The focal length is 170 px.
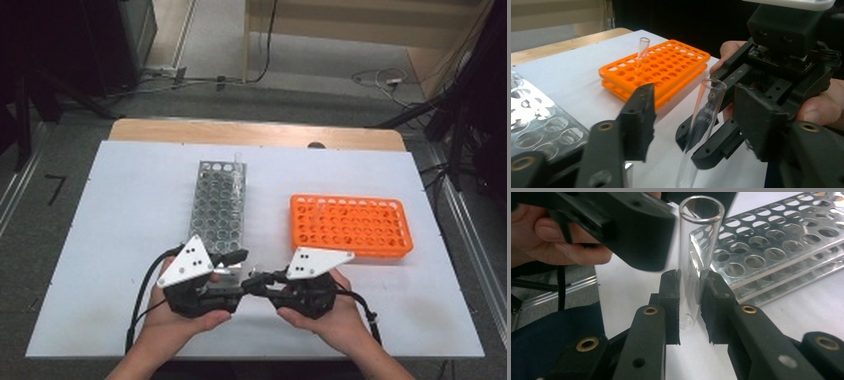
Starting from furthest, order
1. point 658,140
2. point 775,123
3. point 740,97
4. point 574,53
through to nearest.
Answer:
point 574,53 → point 658,140 → point 740,97 → point 775,123

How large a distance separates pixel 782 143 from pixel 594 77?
1.204ft

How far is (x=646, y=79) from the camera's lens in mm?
307

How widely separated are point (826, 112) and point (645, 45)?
0.23 m

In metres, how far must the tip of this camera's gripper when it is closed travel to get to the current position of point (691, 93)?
0.26

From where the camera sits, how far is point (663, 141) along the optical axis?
0.860ft

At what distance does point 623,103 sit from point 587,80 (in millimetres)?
104

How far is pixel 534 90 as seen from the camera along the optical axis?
0.20 meters

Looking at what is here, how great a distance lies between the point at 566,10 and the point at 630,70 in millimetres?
1535

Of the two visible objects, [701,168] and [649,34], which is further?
[649,34]

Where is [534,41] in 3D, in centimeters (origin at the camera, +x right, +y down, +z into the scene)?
(-152.7, -56.6, 180.4)

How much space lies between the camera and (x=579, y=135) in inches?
6.46

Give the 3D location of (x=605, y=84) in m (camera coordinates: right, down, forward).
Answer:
(-0.133, -0.018, 0.316)

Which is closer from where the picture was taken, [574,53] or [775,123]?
[775,123]

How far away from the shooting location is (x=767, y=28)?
0.12m

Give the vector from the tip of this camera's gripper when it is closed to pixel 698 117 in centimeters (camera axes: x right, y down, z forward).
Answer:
(0.3, 1.3, -0.3)

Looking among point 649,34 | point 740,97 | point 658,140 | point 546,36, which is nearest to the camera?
point 740,97

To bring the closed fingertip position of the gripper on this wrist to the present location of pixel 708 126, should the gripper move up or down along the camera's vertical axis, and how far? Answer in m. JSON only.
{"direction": "down", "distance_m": 0.019}

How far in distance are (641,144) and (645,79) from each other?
9.29 inches

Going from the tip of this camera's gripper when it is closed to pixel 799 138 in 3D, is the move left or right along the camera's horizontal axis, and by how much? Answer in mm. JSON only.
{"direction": "right", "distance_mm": 32}

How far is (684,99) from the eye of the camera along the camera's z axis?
0.35m

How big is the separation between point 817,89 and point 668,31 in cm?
129.4

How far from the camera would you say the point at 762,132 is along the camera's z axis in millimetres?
73

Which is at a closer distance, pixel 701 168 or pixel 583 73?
pixel 701 168

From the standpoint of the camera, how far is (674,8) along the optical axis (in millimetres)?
1206

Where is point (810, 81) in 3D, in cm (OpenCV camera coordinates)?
(9.3, -0.9, 11.8)

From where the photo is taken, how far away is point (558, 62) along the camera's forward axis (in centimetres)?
38.2
